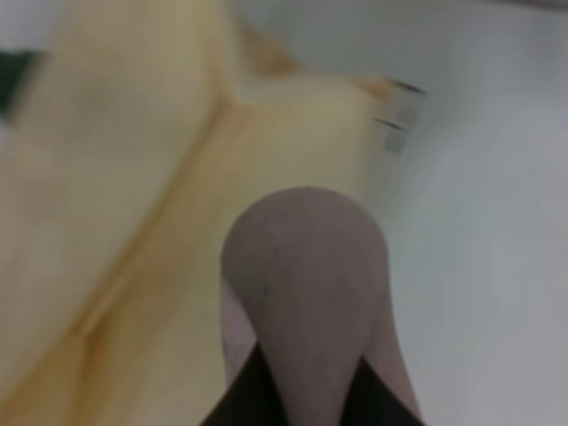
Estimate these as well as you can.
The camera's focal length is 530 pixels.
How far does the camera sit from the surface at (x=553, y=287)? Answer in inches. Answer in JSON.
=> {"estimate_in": 12.3}
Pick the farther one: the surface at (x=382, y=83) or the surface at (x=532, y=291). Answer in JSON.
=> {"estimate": "surface at (x=382, y=83)"}
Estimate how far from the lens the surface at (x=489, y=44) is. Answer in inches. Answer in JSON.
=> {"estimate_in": 14.2}
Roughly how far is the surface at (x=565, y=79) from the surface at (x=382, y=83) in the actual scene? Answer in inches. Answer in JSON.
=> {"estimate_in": 4.5}
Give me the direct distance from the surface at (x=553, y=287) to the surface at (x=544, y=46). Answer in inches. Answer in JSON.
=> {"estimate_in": 6.0}
